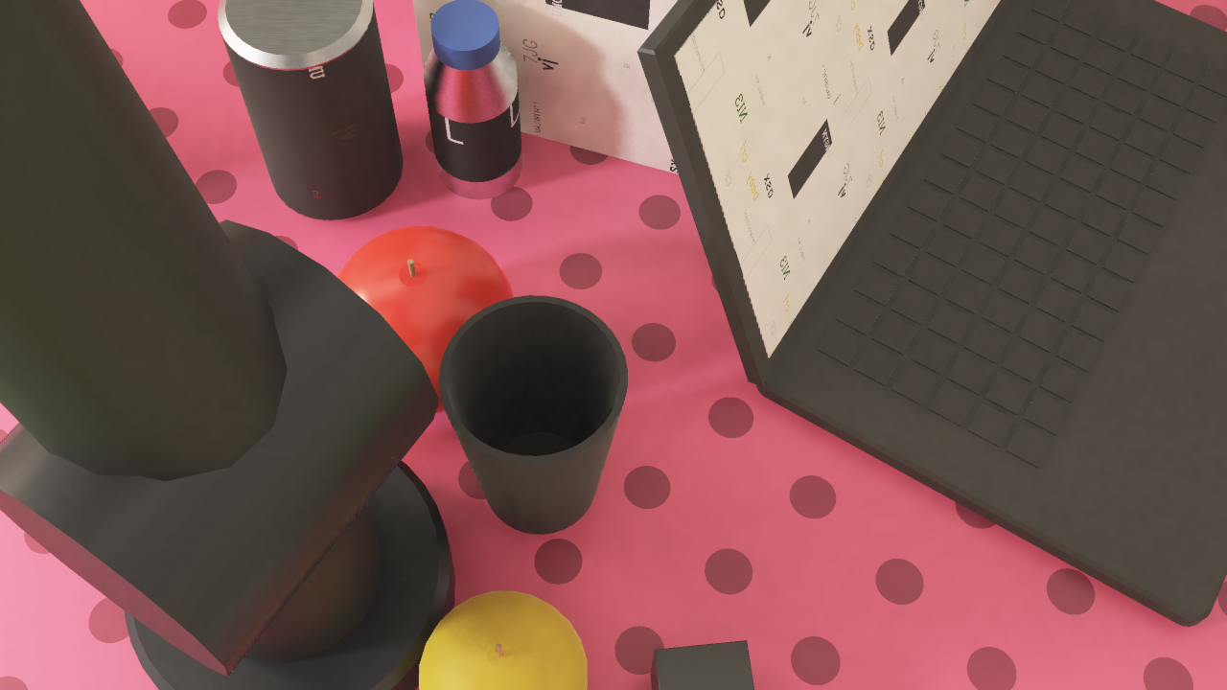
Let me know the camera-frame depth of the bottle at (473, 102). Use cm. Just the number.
61.9

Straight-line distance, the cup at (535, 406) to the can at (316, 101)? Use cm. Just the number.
16.3

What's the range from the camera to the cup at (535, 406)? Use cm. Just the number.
60.1

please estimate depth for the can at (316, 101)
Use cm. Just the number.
59.1

